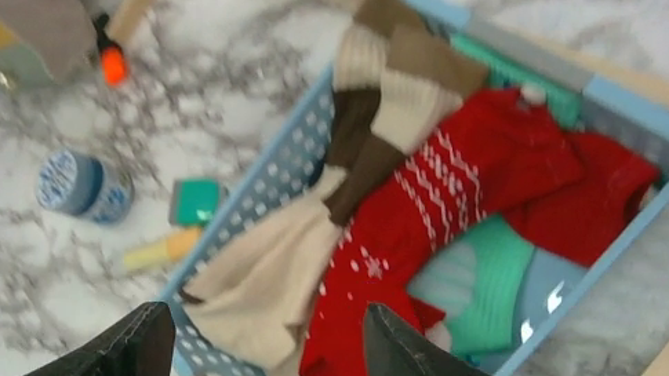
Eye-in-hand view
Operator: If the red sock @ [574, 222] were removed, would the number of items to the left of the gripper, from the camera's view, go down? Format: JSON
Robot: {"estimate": "no"}
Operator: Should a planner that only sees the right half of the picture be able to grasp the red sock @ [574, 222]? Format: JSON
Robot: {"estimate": "yes"}
